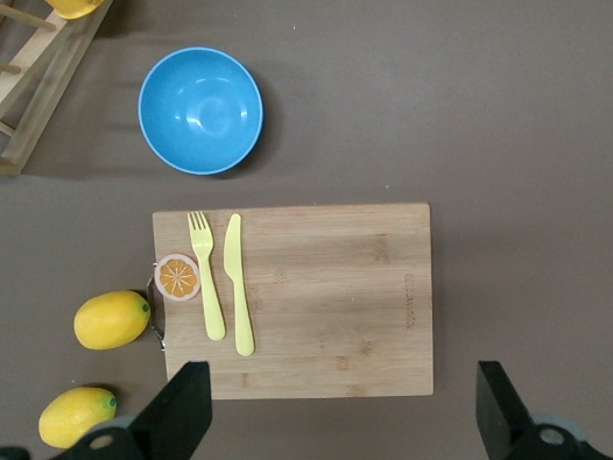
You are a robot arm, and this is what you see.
Relative to the gripper, how far over to the left or right is the orange @ column 176, row 271? Left: 226 millimetres.
Is the gripper going to be short of the orange @ column 176, row 271 even after moving 620 millimetres in the direction it points? Write 1 for yes and 0 for no. 0
Checking: how far is the wooden cutting board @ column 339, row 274 from my camera right now? 539 millimetres.
Verify: TCP axis passes within 50 millimetres of the wooden cutting board. Write 1 for yes and 0 for no. 0
